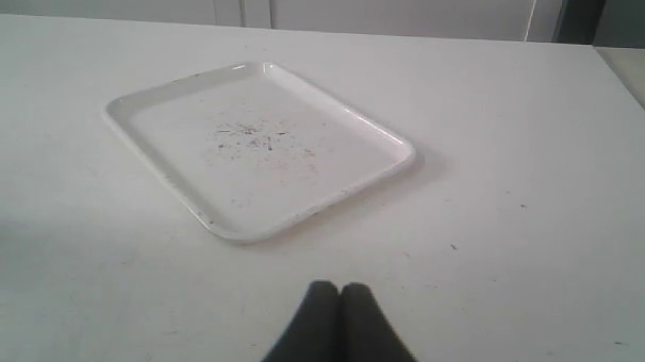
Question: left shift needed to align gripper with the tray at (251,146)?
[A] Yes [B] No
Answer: [A] Yes

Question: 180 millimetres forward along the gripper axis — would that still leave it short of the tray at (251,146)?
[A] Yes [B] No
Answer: [A] Yes

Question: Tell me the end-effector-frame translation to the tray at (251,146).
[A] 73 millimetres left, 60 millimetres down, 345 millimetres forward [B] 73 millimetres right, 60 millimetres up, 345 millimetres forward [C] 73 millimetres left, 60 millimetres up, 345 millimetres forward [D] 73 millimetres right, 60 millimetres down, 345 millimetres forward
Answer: [A] 73 millimetres left, 60 millimetres down, 345 millimetres forward

